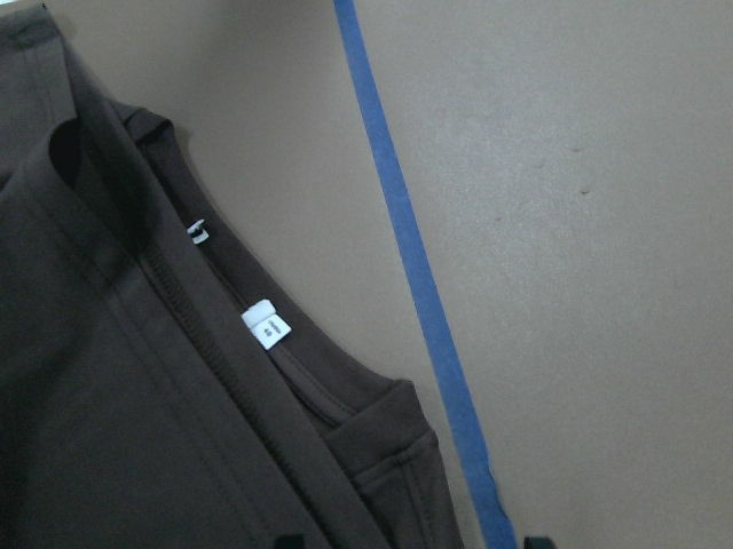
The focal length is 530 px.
Q: Depth estimate for the surface at (62, 381), please. In meters, please. Leave out the unit.
A: 0.204
Q: Depth estimate for the surface at (696, 136), please. In meters, please. Leave out the unit.
A: 0.222
Q: Depth estimate for the surface at (574, 153), please. In meters, please. Leave out the unit.
A: 0.225
Q: Depth estimate for the surface at (401, 422), please. In meters, please. Leave out the unit.
A: 0.183
Q: Depth estimate for the surface at (455, 512), please. In meters, please. Leave out the unit.
A: 0.172
Q: Depth estimate for the surface at (191, 241), please. In meters, please. Leave out the unit.
A: 0.222
Q: I want to know how far the surface at (703, 410) is from the camera. In meters, please. Leave out the unit.
A: 0.178
